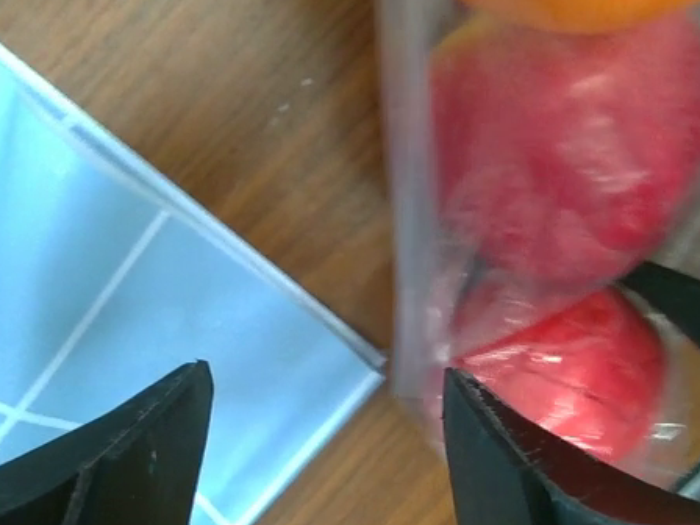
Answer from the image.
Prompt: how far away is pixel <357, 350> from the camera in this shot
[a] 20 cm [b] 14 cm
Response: a

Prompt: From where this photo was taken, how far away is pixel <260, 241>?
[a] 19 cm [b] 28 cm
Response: a

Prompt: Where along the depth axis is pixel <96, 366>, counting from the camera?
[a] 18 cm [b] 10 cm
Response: a

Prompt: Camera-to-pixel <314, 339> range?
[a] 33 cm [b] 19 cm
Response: b

